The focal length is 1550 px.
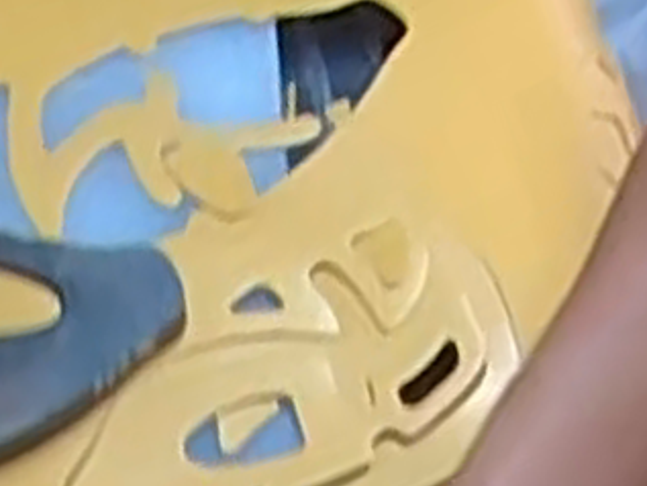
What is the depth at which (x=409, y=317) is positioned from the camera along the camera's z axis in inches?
24.43

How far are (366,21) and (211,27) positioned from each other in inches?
2.82

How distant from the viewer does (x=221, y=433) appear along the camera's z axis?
59.7 centimetres

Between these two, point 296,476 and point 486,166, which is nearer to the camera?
point 296,476

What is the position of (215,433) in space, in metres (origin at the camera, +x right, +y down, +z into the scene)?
(-0.042, 0.074, 0.598)

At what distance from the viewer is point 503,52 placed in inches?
28.00

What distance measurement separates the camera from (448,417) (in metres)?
0.593

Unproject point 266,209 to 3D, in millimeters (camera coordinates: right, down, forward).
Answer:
(-24, -14, 651)

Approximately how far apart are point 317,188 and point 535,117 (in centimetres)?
10.9

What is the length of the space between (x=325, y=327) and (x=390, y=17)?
164mm

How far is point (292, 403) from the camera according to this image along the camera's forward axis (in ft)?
1.981

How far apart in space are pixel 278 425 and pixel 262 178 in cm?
11.5

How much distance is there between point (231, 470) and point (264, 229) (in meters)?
0.109

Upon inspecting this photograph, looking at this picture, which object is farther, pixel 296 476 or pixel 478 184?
pixel 478 184

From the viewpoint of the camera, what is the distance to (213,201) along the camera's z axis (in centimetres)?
65.3

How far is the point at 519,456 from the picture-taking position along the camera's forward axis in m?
0.438

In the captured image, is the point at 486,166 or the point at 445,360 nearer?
the point at 445,360

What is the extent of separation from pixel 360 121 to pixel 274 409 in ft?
0.471

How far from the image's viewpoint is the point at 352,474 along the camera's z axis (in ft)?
1.918

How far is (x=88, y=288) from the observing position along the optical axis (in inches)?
23.98

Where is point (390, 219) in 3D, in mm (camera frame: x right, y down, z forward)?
(28, -10, 644)
